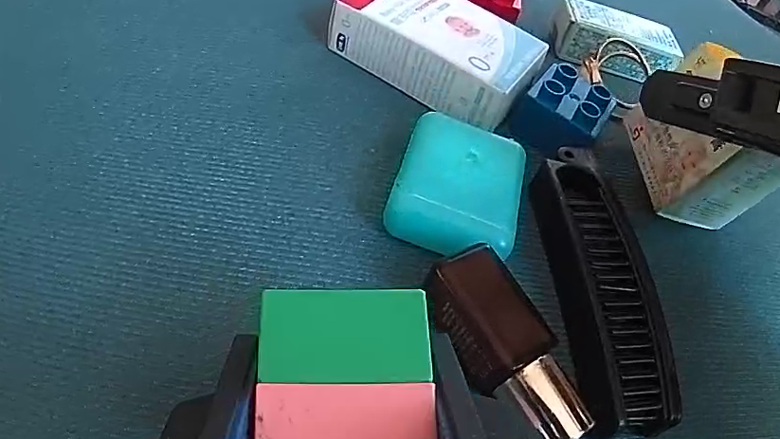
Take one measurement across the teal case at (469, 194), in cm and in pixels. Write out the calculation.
Actual size ≈ 3.8 cm
Edges: (399, 169), (517, 211)
Apparent size = √((517 − 399)² + (211 − 169)²) = 125 px
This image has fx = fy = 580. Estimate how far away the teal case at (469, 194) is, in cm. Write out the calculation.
Depth = focal length × actual size ÷ apparent size = 580 × 3.8 ÷ 125 = 17.6 cm
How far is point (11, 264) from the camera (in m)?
0.15
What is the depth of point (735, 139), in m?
0.13
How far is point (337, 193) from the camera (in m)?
0.18
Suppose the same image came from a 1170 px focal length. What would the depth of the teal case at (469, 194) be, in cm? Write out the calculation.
Depth = focal length × actual size ÷ apparent size = 1170 × 3.8 ÷ 125 = 35.6 cm
